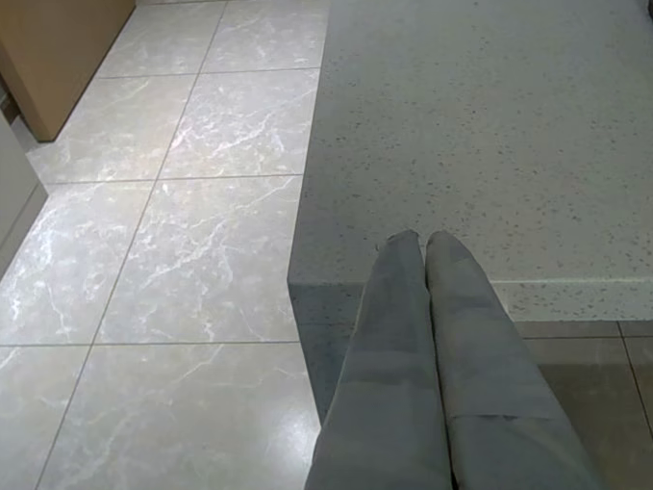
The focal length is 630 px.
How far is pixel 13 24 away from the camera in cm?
191.1

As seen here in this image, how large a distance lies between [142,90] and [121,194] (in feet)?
2.013

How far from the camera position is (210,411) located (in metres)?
1.283

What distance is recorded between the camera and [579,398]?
1228mm

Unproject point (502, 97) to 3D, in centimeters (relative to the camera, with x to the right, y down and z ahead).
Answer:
(14.6, -12.1, 51.4)

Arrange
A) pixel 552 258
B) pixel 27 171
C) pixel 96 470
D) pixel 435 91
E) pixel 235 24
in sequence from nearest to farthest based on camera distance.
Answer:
pixel 552 258
pixel 435 91
pixel 96 470
pixel 27 171
pixel 235 24

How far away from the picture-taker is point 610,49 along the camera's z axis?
55.0cm

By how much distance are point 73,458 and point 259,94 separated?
4.496 ft

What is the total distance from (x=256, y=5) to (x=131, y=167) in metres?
1.126

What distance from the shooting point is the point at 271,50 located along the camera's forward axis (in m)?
2.433

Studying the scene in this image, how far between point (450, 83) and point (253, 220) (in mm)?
1212

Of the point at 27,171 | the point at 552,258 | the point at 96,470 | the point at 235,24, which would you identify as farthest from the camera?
the point at 235,24

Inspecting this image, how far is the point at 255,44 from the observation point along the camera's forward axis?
8.114ft

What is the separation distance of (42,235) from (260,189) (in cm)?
60.3

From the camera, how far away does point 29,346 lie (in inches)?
57.46

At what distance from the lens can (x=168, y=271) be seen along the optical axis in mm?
1597

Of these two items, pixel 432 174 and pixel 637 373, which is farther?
pixel 637 373

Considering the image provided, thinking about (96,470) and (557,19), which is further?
(96,470)

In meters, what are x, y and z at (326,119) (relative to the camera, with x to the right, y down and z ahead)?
(0.001, -0.101, 0.515)

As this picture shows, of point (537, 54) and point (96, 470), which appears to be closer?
point (537, 54)

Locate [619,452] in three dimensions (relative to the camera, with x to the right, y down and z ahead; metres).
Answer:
(0.565, 0.399, 1.136)

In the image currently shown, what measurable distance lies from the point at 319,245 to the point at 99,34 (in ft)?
7.709

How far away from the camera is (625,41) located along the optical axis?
558 mm
